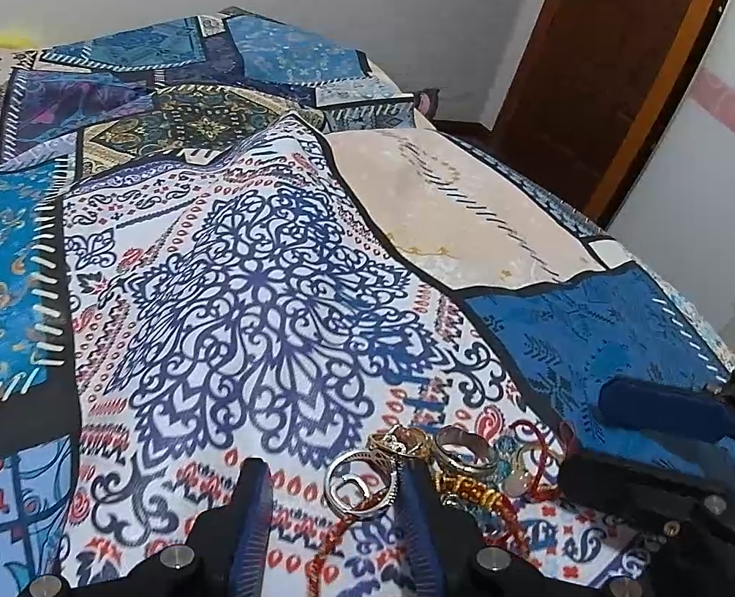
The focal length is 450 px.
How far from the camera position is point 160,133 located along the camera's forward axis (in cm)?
34.5

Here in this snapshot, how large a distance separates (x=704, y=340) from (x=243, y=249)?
314 mm

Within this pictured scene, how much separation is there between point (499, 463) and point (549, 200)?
280mm

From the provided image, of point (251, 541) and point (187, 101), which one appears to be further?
point (187, 101)

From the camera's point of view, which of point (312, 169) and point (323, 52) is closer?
point (312, 169)

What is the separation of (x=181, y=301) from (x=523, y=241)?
0.700 ft

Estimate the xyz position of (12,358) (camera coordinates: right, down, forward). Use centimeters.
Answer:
(-16.0, 2.1, 15.6)

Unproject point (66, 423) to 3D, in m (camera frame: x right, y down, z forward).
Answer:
(-0.117, 0.045, 0.141)

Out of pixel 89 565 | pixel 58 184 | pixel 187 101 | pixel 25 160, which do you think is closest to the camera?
pixel 89 565

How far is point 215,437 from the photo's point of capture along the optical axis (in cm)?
11.7

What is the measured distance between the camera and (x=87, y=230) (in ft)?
0.696

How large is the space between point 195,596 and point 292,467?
5.8cm

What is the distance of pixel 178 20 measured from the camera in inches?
24.55

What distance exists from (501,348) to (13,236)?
262 millimetres

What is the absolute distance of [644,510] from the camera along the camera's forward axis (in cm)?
9.3

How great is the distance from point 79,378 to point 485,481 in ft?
0.527

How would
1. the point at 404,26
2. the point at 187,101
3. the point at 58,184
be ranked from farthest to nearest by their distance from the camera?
the point at 404,26, the point at 187,101, the point at 58,184

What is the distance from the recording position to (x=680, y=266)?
38.28 inches

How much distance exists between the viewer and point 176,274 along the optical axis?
17.8 centimetres

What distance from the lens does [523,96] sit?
192.8cm

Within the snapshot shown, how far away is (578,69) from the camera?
5.296 ft

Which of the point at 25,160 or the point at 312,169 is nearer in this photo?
the point at 312,169

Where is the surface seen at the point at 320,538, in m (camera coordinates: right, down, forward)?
(-0.012, 0.064, 0.108)
